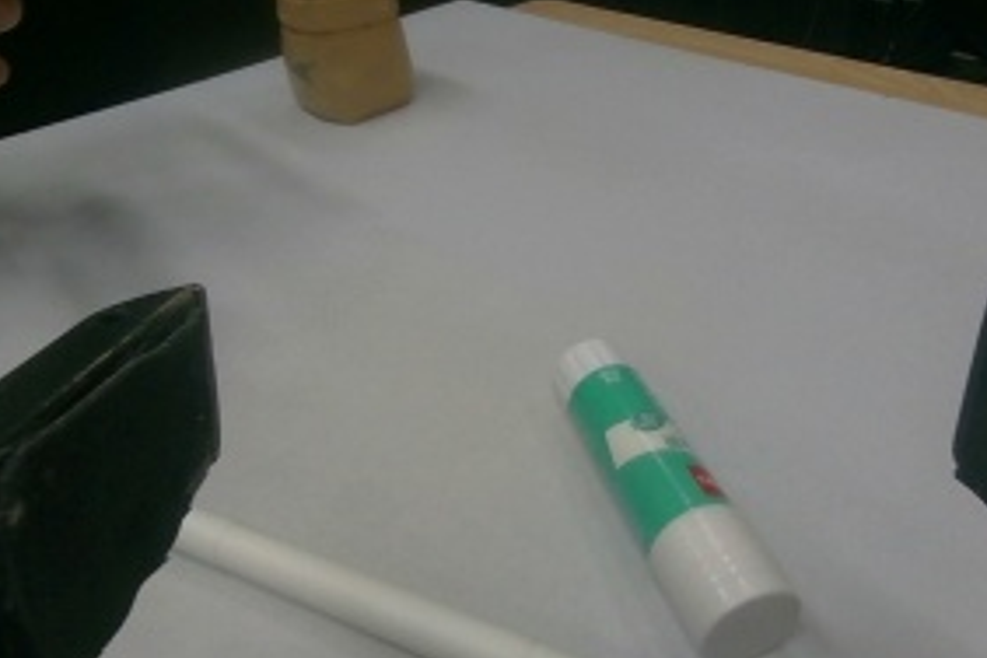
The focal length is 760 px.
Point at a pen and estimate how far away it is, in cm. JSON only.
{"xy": [488, 652], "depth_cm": 17.1}
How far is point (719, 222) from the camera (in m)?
0.336
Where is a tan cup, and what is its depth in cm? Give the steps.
Pixel: (344, 50)
Edge pixels: (286, 56), (399, 33)
Size in pixels = √((399 - 286)² + (56 - 33)²) = 115 px
Physical size ≈ 7.0 cm
Distance = focal length · physical size / size in pixels = 760 · 7.0 / 115 = 46.3 cm
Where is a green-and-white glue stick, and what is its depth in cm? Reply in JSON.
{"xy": [722, 579], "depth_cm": 16.6}
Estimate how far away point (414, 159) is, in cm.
42.0
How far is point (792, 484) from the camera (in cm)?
21.5
